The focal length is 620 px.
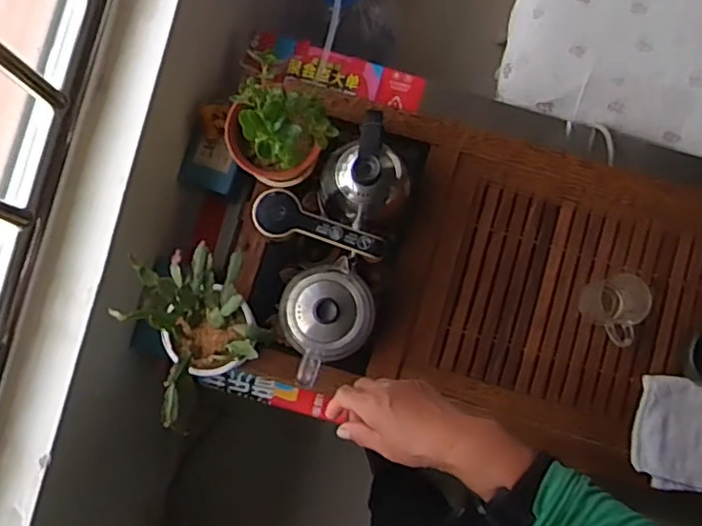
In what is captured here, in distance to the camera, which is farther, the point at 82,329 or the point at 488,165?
the point at 488,165

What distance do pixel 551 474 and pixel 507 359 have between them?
445 millimetres

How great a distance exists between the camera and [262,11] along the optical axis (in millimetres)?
1159

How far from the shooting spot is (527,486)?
48.7 cm

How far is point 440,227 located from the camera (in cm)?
95.2

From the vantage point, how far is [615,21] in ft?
3.471

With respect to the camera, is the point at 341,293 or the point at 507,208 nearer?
the point at 341,293

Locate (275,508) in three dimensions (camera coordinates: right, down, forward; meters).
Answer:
(-0.165, 0.534, 1.355)

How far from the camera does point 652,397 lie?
913mm

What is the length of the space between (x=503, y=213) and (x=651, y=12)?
45.3cm

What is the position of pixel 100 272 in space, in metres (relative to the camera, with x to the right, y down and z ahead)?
(-0.315, 0.011, 0.786)

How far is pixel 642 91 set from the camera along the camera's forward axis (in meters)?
1.052

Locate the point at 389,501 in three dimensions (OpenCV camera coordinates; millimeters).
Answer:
(60, 369, 962)

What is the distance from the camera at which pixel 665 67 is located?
3.431 feet

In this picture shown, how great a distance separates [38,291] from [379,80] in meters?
0.622

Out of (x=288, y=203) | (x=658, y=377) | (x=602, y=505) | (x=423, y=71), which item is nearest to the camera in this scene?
(x=602, y=505)

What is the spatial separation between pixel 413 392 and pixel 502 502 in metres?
0.118

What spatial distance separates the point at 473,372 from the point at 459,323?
7.5 centimetres

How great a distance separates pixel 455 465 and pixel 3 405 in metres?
0.567

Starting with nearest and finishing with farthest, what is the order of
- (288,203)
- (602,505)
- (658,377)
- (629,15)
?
(602,505), (288,203), (658,377), (629,15)

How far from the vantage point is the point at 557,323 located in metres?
0.939

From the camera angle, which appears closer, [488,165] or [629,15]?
[488,165]

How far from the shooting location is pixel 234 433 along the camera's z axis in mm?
1321
